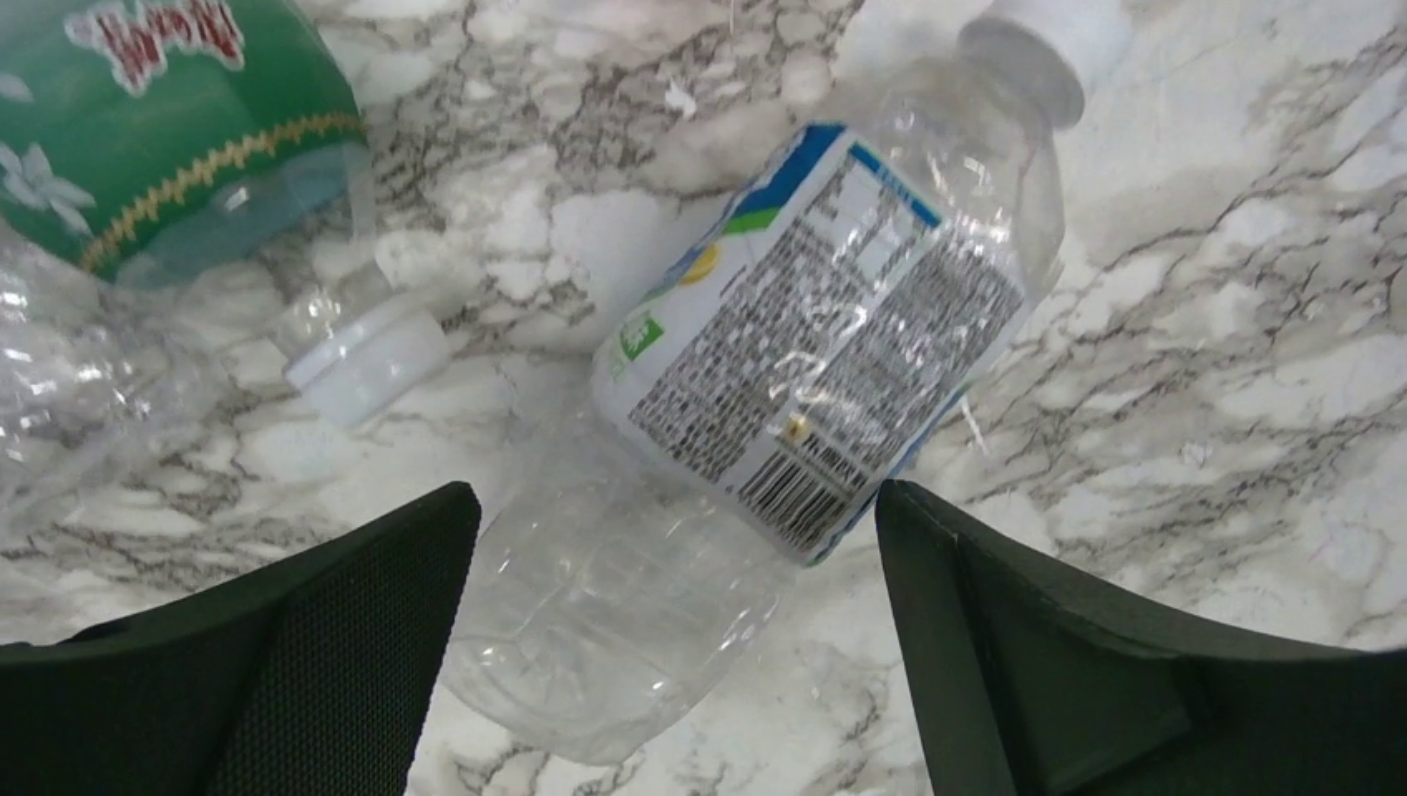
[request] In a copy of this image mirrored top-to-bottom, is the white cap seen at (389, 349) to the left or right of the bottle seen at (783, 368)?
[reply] left
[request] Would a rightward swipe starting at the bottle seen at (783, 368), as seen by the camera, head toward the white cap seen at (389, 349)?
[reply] no
